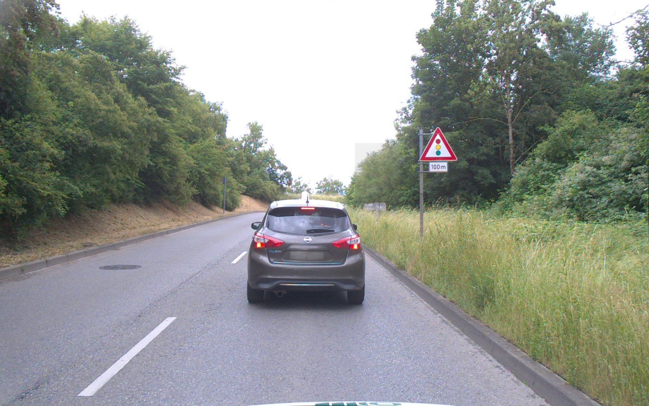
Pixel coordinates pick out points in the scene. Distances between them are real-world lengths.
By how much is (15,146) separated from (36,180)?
3.79ft

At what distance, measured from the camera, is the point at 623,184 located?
15.3m

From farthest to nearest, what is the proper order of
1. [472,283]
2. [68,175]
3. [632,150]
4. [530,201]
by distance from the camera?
1. [530,201]
2. [632,150]
3. [68,175]
4. [472,283]

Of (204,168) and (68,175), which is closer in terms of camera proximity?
(68,175)

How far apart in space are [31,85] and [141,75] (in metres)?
12.2

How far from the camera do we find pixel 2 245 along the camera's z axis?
42.1 ft

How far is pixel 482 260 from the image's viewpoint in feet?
24.2

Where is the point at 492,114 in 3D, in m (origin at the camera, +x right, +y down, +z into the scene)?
(9.39, -4.68, 31.49)

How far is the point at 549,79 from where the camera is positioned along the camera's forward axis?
107 ft

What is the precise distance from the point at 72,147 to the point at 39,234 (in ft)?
8.35

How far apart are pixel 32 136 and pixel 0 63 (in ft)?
5.54

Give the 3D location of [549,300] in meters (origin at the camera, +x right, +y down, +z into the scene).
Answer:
(2.15, 0.94, 5.33)

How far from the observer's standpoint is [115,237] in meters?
17.5

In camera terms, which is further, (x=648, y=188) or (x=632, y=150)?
(x=632, y=150)

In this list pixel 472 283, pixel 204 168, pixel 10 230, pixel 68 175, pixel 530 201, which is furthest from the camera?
pixel 204 168

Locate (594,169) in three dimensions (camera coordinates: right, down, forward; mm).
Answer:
(8209, -894, 16943)

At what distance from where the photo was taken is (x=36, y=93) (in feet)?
47.2

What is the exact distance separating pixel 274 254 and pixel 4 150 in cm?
720

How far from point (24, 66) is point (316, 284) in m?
9.88

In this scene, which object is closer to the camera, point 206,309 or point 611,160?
point 206,309

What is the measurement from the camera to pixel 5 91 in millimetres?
12697

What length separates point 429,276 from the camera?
31.2 ft

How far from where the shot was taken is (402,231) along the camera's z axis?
14.4m
